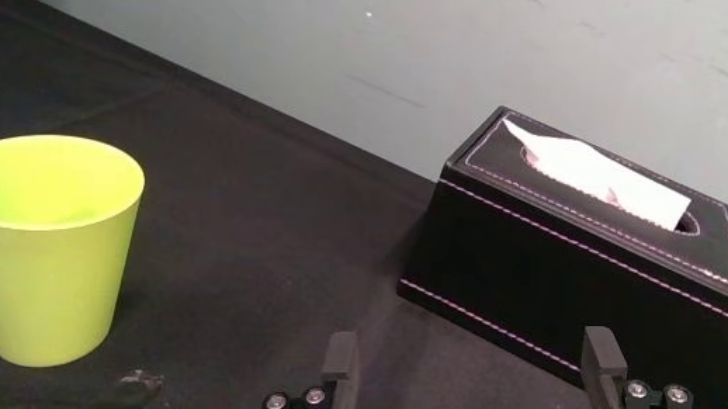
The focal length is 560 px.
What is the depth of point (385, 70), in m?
0.735
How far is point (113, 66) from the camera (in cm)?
47.0
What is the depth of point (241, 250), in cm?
32.8
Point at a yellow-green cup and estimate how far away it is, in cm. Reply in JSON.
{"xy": [51, 248], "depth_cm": 19.3}
